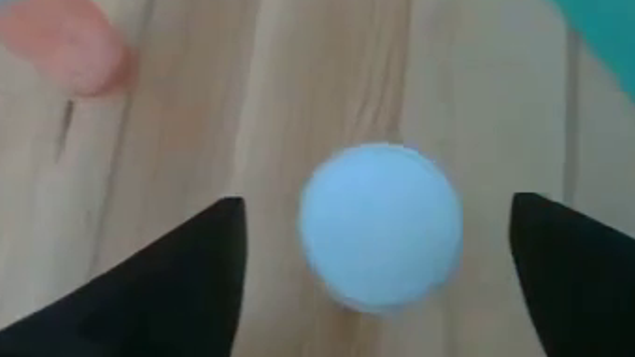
width (the round white cap near (381, 212)) = 2.6 cm.
the round white cap near (381, 212) depth (from camera) = 9.7 cm.
